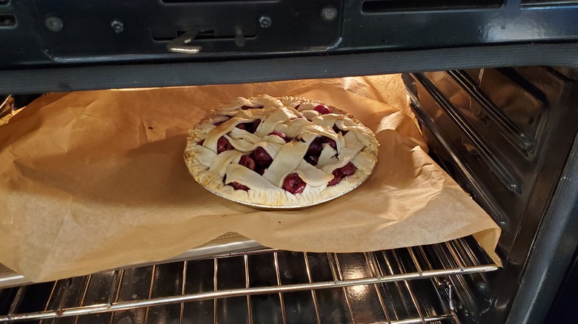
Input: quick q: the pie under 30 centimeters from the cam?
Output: No.
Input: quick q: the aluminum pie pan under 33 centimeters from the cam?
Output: No.
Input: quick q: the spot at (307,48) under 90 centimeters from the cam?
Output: Yes.
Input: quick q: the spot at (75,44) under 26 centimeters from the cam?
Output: No.
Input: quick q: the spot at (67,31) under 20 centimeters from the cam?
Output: No.
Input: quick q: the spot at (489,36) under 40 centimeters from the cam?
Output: No.
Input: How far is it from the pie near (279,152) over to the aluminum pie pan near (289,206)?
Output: 7.9 centimeters.
